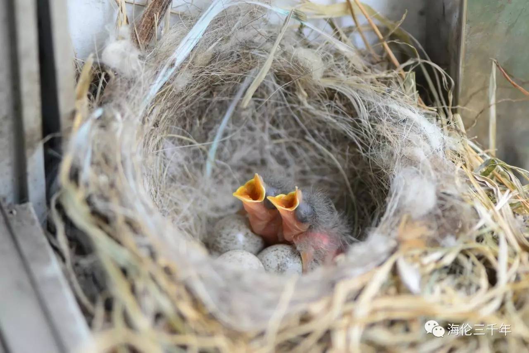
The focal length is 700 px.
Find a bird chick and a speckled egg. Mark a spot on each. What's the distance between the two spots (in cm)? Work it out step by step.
Bird chick: pixel (312, 225), depth ≈ 23.7 cm
Speckled egg: pixel (234, 236), depth ≈ 24.2 cm
Offset across the image ≈ 2.7 cm
Depth offset = 24.2 - 23.7 = 0.5 cm
Straight-line distance = sqrt(offset across the image^2 + depth offset^2) = sqrt(2.7^2 + 0.5^2) = 2.7 cm
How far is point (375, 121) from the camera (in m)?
0.243
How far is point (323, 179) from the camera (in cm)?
27.3
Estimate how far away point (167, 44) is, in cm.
23.2
